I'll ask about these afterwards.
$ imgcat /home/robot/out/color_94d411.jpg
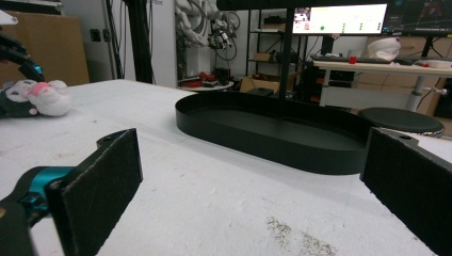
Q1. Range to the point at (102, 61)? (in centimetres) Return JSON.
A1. {"estimate_cm": 212}

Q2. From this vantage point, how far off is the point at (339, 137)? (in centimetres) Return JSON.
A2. {"estimate_cm": 33}

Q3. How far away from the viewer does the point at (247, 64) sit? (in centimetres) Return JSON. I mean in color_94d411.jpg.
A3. {"estimate_cm": 336}

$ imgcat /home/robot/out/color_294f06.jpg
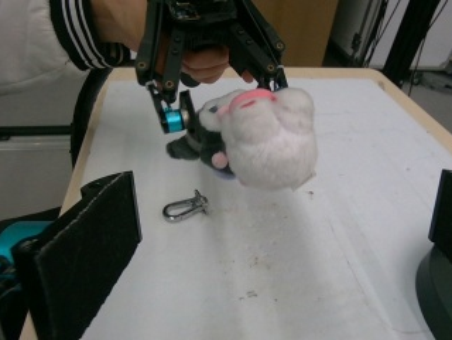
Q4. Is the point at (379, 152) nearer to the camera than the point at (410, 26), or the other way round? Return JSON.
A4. {"estimate": "point at (379, 152)"}

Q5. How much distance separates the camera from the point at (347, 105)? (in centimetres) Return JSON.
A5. {"estimate_cm": 52}

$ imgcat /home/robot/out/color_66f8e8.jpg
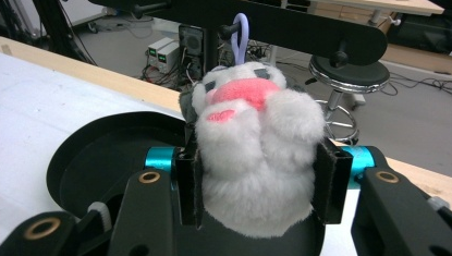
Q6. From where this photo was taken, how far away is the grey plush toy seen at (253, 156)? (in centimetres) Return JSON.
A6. {"estimate_cm": 8}

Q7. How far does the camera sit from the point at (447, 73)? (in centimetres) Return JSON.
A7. {"estimate_cm": 199}

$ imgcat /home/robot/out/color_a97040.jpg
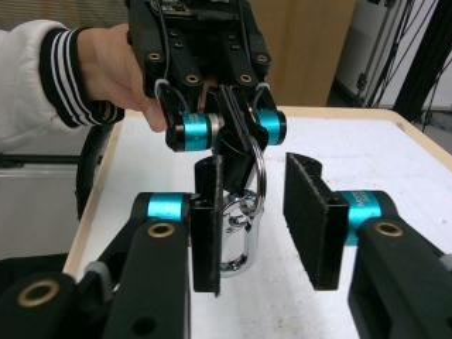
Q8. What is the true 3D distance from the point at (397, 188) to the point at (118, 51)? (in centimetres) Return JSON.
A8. {"estimate_cm": 39}

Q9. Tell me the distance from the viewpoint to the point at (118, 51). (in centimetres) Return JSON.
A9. {"estimate_cm": 20}

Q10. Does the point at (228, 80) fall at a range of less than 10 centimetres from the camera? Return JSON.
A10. {"estimate": false}

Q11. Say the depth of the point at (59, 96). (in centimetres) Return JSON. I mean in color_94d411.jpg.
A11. {"estimate_cm": 37}

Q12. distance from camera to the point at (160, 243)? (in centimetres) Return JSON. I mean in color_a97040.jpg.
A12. {"estimate_cm": 6}

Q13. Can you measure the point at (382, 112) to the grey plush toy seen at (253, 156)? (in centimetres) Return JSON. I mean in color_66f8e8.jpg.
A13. {"estimate_cm": 178}

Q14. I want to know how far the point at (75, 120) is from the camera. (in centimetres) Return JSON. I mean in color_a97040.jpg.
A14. {"estimate_cm": 27}

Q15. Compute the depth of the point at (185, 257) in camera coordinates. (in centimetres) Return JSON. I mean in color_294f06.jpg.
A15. {"estimate_cm": 29}

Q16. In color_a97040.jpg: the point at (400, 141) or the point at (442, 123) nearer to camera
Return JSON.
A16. {"estimate": "point at (400, 141)"}

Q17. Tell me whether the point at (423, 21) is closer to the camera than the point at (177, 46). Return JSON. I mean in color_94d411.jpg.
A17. {"estimate": true}

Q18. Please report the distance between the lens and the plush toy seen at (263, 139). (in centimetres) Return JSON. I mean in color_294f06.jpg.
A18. {"estimate_cm": 15}

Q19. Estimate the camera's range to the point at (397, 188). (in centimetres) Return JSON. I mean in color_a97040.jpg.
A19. {"estimate_cm": 42}

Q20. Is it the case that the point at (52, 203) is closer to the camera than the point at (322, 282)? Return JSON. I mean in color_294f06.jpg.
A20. {"estimate": false}

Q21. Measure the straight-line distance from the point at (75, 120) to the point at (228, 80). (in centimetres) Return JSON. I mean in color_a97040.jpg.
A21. {"estimate_cm": 17}

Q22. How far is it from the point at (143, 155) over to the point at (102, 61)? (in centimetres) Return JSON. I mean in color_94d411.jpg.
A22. {"estimate_cm": 221}

